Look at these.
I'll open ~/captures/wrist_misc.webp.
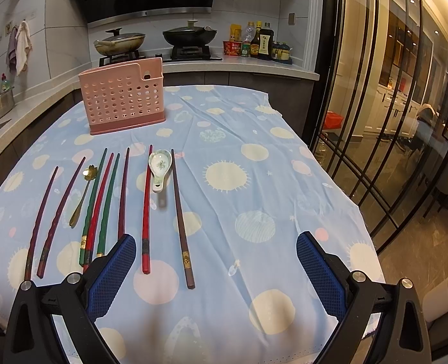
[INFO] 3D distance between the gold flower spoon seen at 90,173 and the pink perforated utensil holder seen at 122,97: 19 cm.
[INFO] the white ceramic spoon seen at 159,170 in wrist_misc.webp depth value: 29 cm.
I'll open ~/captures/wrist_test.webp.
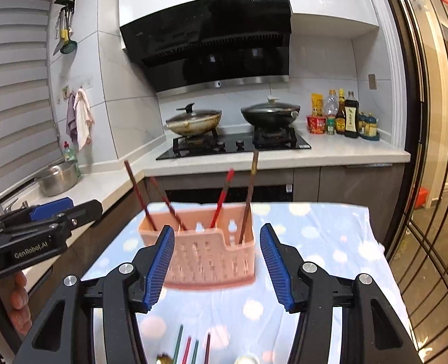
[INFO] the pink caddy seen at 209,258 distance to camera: 31 cm.
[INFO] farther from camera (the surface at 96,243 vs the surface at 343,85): The surface at 343,85.
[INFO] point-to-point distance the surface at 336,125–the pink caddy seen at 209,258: 112 cm.
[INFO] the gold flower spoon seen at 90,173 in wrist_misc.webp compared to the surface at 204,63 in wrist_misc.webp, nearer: The gold flower spoon seen at 90,173 in wrist_misc.webp.
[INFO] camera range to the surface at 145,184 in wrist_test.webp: 91 cm.
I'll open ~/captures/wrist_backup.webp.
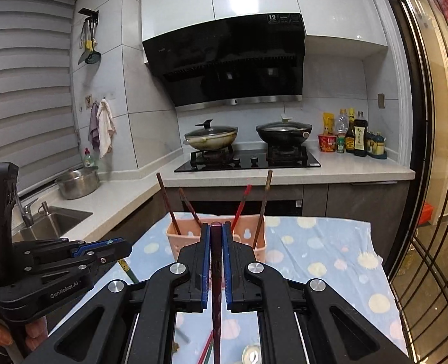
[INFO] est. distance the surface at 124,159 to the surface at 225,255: 106 cm.
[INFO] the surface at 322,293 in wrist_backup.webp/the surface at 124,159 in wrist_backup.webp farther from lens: The surface at 124,159 in wrist_backup.webp.
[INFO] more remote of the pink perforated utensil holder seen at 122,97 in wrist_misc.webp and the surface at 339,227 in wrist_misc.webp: The pink perforated utensil holder seen at 122,97 in wrist_misc.webp.
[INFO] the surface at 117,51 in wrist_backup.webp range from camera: 78 cm.
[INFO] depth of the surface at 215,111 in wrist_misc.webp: 49 cm.
